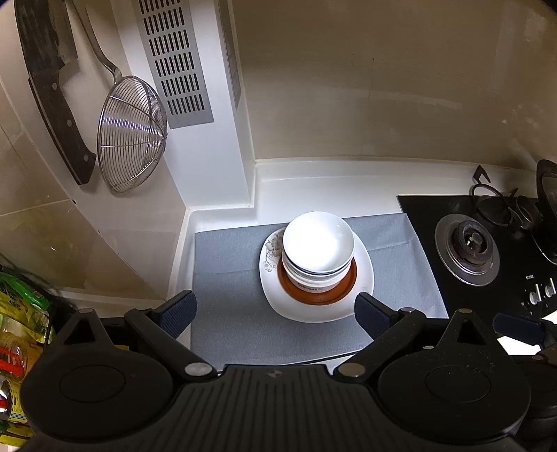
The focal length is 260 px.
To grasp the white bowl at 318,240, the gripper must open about 12 cm.
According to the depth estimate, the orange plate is 46 cm from the camera.
